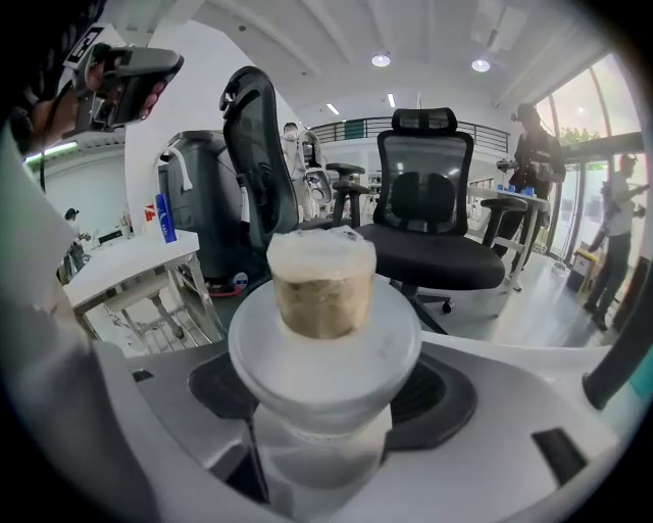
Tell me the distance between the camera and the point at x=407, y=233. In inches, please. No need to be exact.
25 inches.
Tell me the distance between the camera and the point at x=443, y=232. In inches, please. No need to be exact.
26 inches.
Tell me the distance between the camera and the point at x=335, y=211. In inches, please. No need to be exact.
28 inches.
